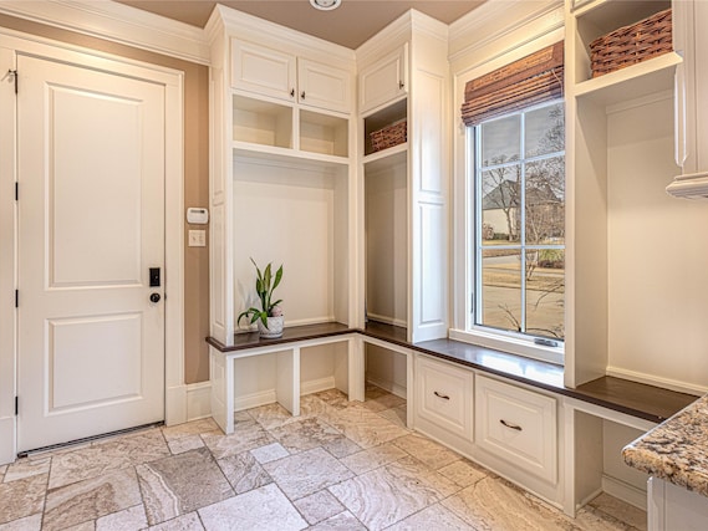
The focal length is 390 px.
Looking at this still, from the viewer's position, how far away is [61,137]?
2307mm

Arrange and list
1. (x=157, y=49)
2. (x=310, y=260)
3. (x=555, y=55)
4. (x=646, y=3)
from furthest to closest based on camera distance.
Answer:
1. (x=310, y=260)
2. (x=157, y=49)
3. (x=555, y=55)
4. (x=646, y=3)

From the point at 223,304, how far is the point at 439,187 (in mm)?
1665

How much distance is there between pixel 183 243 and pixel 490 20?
8.08ft

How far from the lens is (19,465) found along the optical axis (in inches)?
83.6

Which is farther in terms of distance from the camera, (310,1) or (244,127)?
(244,127)

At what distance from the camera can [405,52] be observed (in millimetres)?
2589

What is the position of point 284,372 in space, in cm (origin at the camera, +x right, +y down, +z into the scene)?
(-53, 81, 292)

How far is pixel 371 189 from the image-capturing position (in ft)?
11.4

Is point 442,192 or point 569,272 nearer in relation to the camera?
point 569,272

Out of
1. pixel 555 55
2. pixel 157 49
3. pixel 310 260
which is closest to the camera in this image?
pixel 555 55

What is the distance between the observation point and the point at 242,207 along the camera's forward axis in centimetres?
293

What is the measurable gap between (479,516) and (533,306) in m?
1.17

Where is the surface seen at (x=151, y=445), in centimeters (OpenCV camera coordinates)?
(-124, 110, 235)

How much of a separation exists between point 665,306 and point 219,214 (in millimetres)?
2511

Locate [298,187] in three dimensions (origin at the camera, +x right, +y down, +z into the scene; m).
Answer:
(-0.46, -0.64, 3.17)

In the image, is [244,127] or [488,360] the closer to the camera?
[488,360]

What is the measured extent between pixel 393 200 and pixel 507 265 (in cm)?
114

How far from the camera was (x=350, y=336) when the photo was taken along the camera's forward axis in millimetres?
3023

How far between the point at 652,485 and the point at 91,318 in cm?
277

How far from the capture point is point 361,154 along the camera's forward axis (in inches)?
120

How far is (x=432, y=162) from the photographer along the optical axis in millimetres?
2645

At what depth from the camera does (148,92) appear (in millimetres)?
2565
